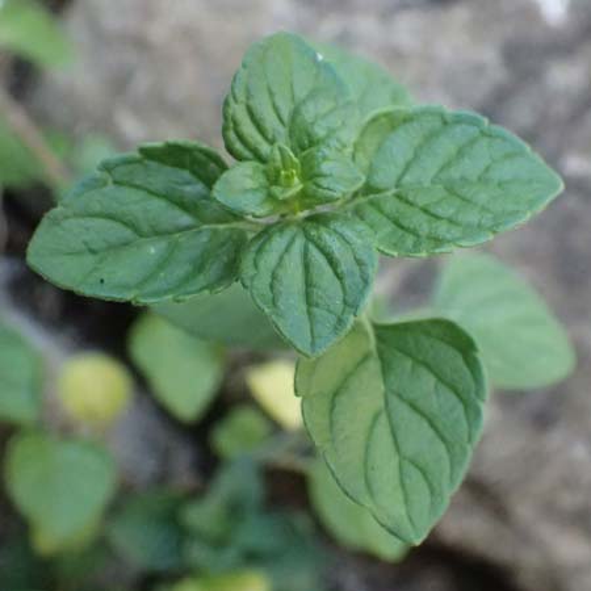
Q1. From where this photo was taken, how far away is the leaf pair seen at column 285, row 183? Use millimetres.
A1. About 152mm.

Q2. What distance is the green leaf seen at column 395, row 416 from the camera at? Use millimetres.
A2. About 155mm.

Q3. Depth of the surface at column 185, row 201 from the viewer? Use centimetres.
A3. About 15.6cm.

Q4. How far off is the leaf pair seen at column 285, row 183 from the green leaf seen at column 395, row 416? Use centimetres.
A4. About 2.5cm.

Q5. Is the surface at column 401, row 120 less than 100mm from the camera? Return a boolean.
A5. False

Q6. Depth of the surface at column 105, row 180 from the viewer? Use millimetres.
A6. About 155mm.

